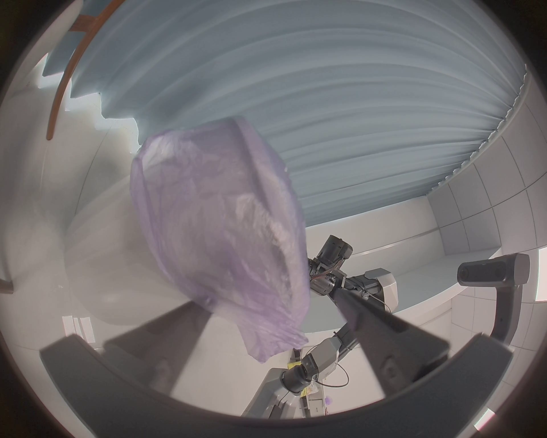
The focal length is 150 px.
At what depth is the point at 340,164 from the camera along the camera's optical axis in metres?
0.846

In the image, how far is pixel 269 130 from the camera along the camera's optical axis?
22.27 inches

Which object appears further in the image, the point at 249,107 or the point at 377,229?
the point at 377,229

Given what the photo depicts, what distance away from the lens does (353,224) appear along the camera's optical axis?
1.976m

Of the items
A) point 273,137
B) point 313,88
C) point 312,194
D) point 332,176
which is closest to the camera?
point 313,88

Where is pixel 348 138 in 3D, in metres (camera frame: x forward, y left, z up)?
(0.648, -0.381, 0.411)

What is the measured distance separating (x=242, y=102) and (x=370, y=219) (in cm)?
214.8

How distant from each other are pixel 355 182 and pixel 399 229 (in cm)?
141.9

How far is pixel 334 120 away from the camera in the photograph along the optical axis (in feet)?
1.815

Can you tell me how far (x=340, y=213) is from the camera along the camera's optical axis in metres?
1.815

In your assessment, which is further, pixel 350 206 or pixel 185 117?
pixel 350 206

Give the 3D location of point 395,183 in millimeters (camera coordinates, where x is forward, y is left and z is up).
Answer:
(1164, -1188, 350)

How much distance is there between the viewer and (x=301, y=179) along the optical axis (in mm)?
963

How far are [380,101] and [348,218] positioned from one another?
1767 millimetres

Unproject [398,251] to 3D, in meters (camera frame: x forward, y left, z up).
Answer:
(1.718, -1.805, -0.461)

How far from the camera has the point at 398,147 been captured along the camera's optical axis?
2.312 feet

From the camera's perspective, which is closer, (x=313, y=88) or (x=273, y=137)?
(x=313, y=88)

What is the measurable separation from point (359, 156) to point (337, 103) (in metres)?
0.428

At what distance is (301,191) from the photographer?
3.666 feet

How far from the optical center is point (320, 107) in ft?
1.585

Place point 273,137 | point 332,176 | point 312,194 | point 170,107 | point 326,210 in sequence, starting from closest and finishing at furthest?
point 170,107 → point 273,137 → point 332,176 → point 312,194 → point 326,210

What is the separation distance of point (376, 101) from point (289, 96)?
1.233ft

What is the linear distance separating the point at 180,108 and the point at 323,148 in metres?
0.669
